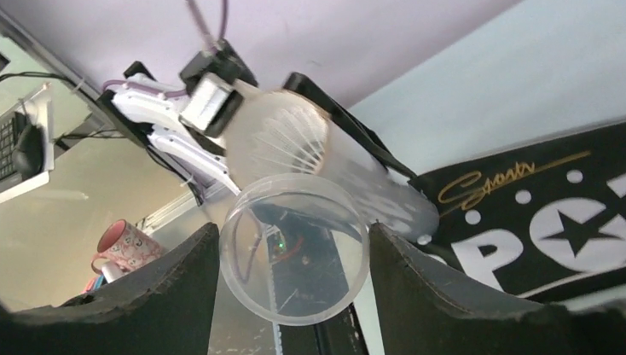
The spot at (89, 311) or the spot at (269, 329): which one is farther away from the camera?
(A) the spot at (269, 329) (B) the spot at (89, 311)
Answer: A
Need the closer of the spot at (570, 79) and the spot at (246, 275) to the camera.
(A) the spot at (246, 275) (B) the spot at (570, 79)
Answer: A
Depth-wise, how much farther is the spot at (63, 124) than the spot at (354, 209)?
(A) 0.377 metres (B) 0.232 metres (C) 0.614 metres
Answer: C
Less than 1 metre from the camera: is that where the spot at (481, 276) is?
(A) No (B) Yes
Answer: B
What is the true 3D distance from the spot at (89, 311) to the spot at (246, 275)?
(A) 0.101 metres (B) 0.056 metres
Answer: A
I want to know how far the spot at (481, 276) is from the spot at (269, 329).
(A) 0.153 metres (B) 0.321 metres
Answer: B
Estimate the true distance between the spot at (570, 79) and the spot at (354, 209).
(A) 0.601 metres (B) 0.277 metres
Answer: A
